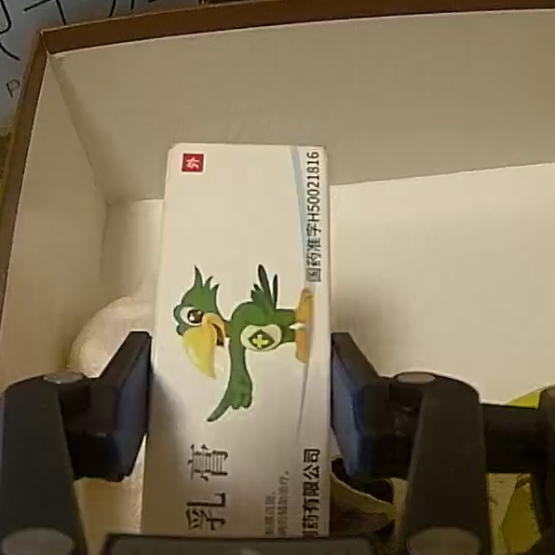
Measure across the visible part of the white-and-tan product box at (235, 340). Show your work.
True size: about 3.9 cm
Edge pixels: (153, 339), (328, 342)
Apparent size = sqrt((328 - 153)^2 + (342 - 339)^2) = 175 px
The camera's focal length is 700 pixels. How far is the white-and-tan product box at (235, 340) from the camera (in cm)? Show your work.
Depth = focal length * true size / apparent size = 700 * 3.9 / 175 = 15.6 cm
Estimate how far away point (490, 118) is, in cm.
31.7
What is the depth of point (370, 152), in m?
0.332
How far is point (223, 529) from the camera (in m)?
0.134
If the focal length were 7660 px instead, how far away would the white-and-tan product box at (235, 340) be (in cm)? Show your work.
Depth = focal length * true size / apparent size = 7660 * 3.9 / 175 = 170.7 cm
